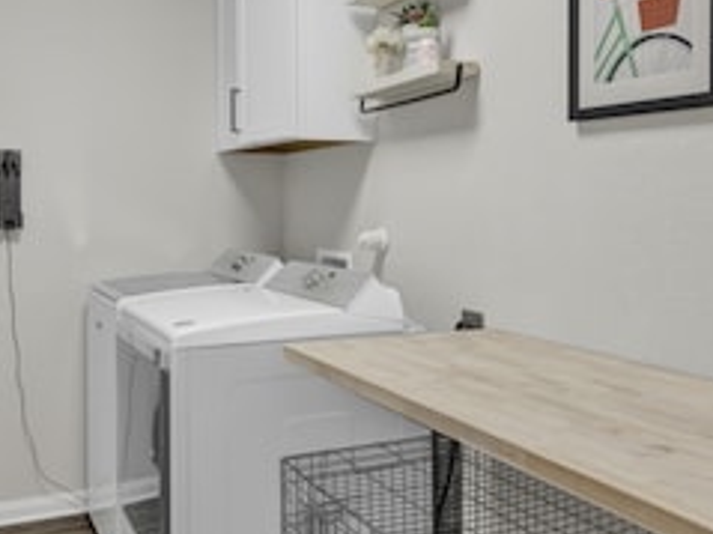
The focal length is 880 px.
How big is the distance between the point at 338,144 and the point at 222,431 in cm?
132

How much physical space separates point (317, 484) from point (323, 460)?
0.07 meters

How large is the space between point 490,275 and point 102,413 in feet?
4.59

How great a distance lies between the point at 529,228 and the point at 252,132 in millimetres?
1267

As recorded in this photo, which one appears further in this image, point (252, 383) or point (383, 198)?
point (383, 198)

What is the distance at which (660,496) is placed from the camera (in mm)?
1048

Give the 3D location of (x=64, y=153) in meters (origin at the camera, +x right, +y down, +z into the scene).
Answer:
(-1.12, -0.44, 3.33)

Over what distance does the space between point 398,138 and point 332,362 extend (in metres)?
1.11

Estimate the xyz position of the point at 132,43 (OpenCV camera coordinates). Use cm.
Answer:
(-89, -89, 341)

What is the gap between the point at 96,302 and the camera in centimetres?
311

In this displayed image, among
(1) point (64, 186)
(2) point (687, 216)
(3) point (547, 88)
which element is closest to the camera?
(2) point (687, 216)

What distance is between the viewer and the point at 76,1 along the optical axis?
3.30m

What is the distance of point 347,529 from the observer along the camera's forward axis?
7.25ft

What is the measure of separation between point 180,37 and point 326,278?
1.50 metres

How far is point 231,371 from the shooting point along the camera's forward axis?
2.14 metres

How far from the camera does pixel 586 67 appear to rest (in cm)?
197

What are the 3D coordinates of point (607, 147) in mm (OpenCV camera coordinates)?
(561, -271, 1943)

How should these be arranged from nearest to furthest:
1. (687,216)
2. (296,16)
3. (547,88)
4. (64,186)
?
1. (687,216)
2. (547,88)
3. (296,16)
4. (64,186)

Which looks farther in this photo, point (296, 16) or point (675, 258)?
point (296, 16)

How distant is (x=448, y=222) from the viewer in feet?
8.27

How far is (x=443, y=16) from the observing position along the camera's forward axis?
8.27 feet

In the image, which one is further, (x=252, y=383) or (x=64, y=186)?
(x=64, y=186)

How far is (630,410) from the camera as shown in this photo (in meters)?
1.48
